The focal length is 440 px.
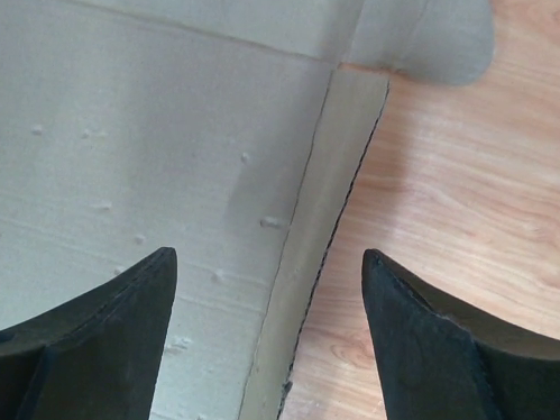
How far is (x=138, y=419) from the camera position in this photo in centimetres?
11.0

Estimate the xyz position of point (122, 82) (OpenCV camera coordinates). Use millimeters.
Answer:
(-70, -57, 191)

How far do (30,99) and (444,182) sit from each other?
193mm

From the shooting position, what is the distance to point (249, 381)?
0.816 feet

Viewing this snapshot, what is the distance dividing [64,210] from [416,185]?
0.567ft

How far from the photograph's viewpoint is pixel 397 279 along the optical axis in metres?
0.11

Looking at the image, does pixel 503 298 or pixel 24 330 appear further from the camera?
pixel 503 298

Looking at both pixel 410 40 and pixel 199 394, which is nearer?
pixel 410 40

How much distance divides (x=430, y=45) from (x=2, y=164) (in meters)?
0.21

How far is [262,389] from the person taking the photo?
249mm

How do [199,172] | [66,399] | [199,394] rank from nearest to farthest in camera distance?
1. [66,399]
2. [199,172]
3. [199,394]

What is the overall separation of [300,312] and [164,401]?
107 mm

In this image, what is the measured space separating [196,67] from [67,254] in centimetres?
12.3

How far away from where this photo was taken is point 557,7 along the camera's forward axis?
0.526ft

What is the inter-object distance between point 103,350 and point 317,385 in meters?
0.18

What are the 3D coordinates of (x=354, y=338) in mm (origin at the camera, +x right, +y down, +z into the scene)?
(39, 67, 229)

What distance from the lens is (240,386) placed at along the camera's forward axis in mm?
252

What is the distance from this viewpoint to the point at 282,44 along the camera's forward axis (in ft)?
0.58

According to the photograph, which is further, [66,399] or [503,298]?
[503,298]

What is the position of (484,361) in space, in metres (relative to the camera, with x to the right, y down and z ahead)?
(0.030, 0.022, 0.066)

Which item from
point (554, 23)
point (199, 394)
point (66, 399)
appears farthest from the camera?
point (199, 394)

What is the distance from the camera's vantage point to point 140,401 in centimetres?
11.1

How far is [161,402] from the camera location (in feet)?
0.86
